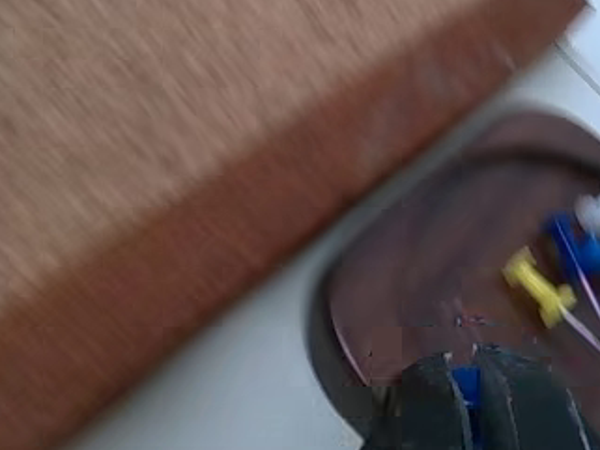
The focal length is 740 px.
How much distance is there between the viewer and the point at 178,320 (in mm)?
109

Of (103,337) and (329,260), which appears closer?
(103,337)

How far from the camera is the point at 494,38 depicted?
0.167 m

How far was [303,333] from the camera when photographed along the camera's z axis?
0.435 feet

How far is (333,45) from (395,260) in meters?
0.046

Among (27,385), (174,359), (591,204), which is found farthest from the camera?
(591,204)

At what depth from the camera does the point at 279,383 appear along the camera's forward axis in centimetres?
12.6

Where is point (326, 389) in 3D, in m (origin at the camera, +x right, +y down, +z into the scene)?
(0.005, 0.029, 0.128)

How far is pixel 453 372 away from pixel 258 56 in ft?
0.255

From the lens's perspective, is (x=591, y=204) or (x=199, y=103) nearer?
(x=199, y=103)

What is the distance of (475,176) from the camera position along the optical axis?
0.152 m

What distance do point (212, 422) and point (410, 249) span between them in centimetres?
4.8

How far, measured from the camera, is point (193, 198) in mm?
121

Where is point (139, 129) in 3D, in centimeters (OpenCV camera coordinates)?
(-2.6, -1.5, 12.6)

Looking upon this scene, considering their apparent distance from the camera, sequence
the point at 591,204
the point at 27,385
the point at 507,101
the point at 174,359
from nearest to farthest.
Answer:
the point at 27,385, the point at 174,359, the point at 591,204, the point at 507,101

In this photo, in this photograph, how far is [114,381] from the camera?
0.339 feet

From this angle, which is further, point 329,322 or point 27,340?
point 329,322

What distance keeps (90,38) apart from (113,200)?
1.27 inches

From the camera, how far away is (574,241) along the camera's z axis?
15.5 centimetres

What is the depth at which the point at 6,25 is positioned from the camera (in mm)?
129

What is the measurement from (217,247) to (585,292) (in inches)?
3.23

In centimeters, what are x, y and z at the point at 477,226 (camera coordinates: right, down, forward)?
(3.6, 0.0, 14.7)

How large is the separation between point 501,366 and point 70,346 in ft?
0.190
